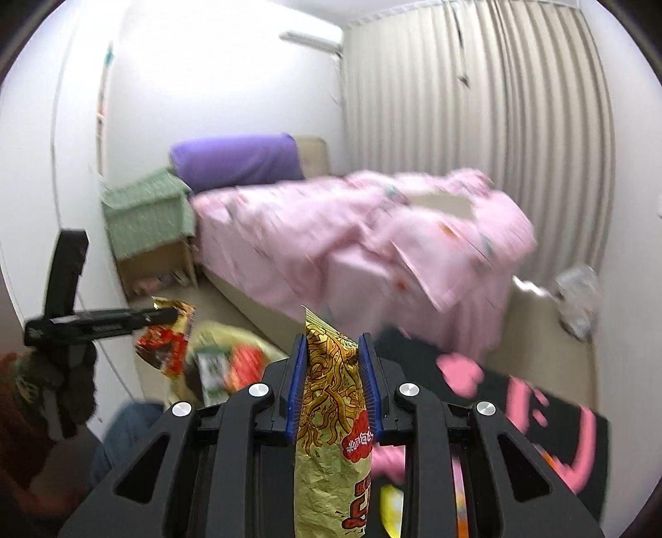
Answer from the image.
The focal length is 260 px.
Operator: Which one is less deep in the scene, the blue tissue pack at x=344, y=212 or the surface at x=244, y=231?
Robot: Blue tissue pack not visible.
Operator: I'd like the distance from the camera to the surface at x=432, y=68. In centimeters, please. Just the number.
Robot: 161
Operator: Estimate the distance from the camera to the surface at x=166, y=233. In centimeters, please. Just the number.
Robot: 144
Operator: Find a bed and give the pixel.
Robot: x=331, y=231
